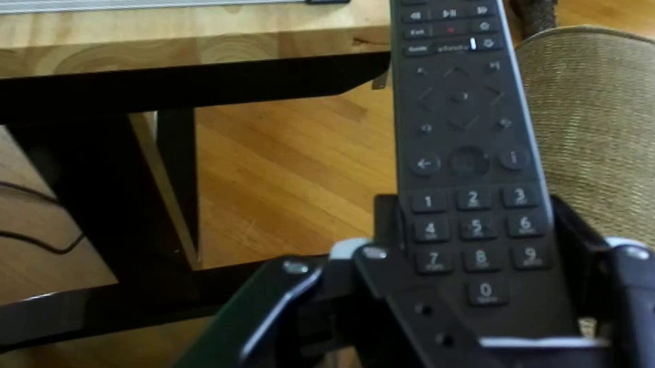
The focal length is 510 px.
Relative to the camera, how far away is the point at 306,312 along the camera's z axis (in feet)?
0.377

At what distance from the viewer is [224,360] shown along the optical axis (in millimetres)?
91

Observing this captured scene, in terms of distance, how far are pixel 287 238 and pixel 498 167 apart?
0.962 m

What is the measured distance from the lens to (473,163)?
159 millimetres

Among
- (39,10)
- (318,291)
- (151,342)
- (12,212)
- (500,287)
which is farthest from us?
(12,212)

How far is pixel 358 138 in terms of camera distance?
1256mm

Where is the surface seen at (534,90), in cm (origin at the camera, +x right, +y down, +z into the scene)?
(17.6, -8.0, 42.4)

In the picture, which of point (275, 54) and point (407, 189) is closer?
point (407, 189)

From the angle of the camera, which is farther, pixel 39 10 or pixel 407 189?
pixel 39 10

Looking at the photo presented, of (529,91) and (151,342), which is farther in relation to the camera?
(151,342)

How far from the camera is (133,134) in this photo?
1.645ft

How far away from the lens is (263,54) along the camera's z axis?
42.5 cm

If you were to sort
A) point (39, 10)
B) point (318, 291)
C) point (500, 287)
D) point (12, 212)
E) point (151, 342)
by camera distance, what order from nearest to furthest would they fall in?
point (318, 291) < point (500, 287) < point (39, 10) < point (151, 342) < point (12, 212)

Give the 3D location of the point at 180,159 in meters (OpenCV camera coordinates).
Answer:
(-0.298, -0.051, 1.079)

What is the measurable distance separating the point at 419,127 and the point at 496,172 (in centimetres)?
3.0

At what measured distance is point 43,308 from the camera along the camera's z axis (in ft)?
3.011

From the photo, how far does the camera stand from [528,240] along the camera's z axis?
0.145 meters

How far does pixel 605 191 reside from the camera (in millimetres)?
338

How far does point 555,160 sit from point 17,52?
0.396 metres

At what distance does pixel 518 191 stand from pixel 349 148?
1.087m

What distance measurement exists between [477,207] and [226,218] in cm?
100.6

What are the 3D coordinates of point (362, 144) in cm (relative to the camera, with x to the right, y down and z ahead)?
(8.7, -9.8, 124.8)

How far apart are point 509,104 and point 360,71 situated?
311mm
